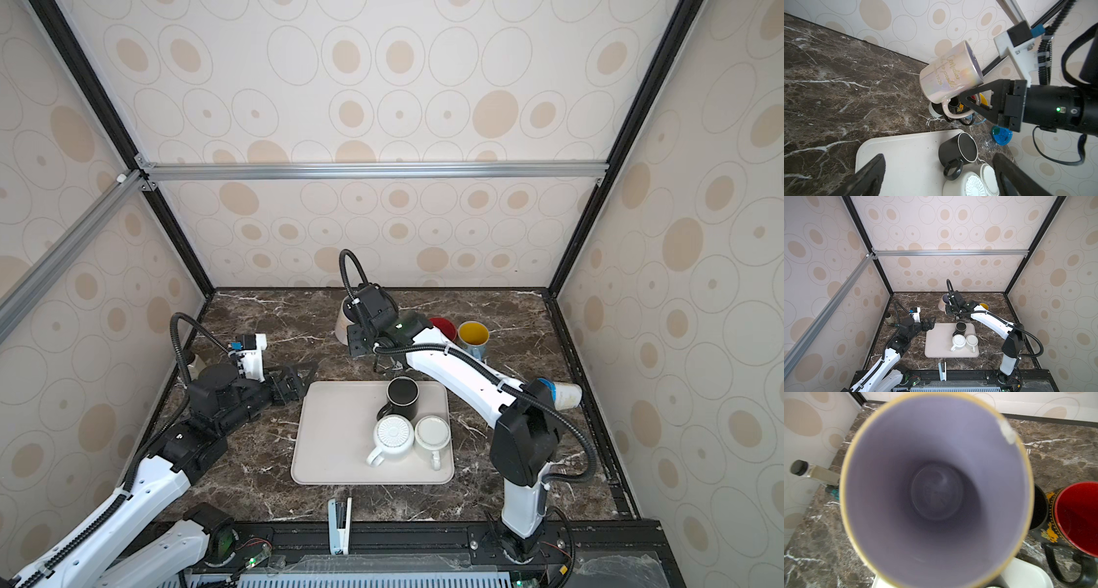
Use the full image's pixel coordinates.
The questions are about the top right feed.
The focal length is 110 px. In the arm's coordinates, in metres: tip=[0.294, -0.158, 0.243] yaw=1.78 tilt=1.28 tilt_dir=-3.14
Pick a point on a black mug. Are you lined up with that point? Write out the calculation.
Black mug: pixel (960, 149)
Spot straight below the gripper: (877, 190)
Gap right in the picture ≈ 0.164 m
Gap up in the picture ≈ 0.083 m
Picture right, in the arm's axes = (cos(yaw), sin(yaw)) = (cos(1.78), sin(1.78)) = (-0.208, 0.978)
Picture up, in the arm's axes = (-sin(yaw), cos(yaw)) = (-0.978, -0.208)
Move = gap right · picture right + gap up · picture up = 0.164 · (-0.208, 0.978) + 0.083 · (-0.978, -0.208) = (-0.115, 0.143) m
Goal = tip + move = (0.294, -0.158) + (-0.115, 0.143) = (0.179, -0.015) m
Distance to move = √((-0.115)² + 0.143²) = 0.184 m
Lined up (within 0.02 m)? 0.184 ≥ 0.02, so no
